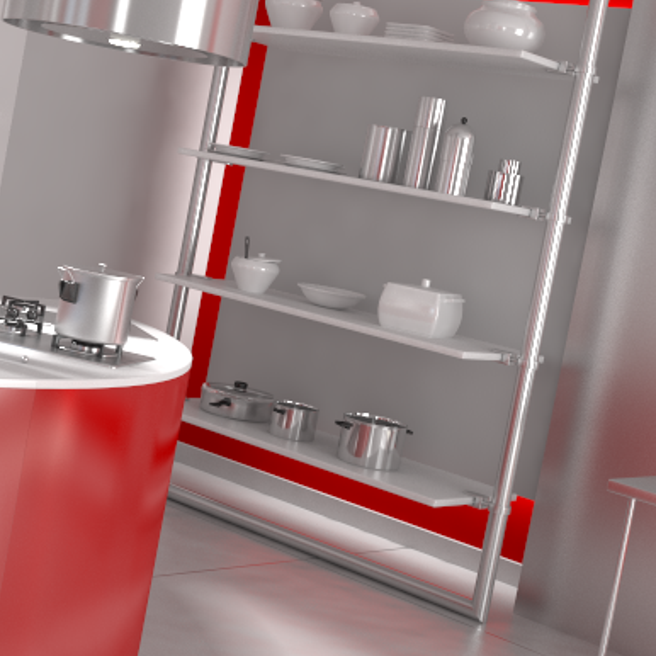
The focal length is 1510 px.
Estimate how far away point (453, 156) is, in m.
5.199
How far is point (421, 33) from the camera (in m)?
5.559
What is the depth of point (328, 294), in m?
5.833
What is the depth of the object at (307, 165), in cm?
572.3
